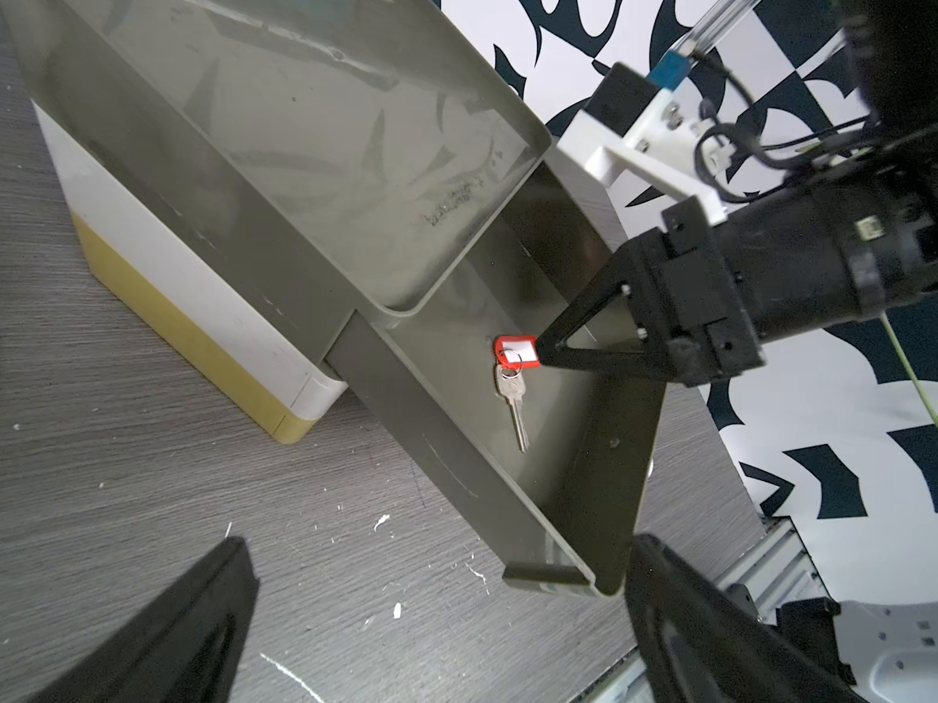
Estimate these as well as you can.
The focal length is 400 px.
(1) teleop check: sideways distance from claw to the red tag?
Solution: Right by 53mm
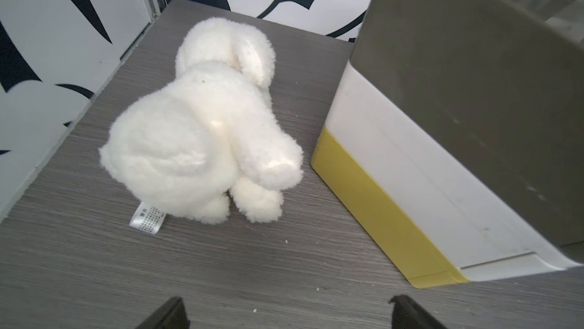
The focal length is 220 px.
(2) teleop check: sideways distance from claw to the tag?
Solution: Left by 137mm
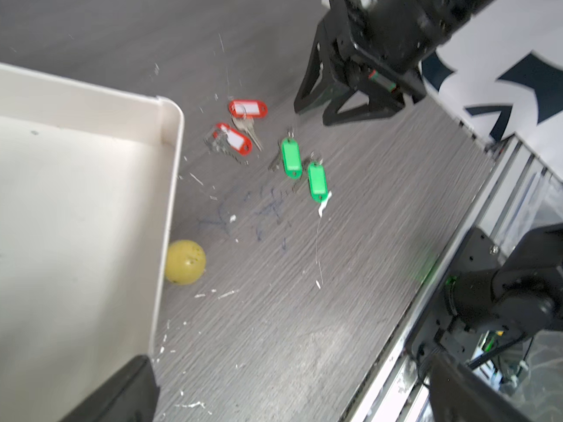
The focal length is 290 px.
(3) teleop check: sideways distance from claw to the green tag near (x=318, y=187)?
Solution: Right by 39mm
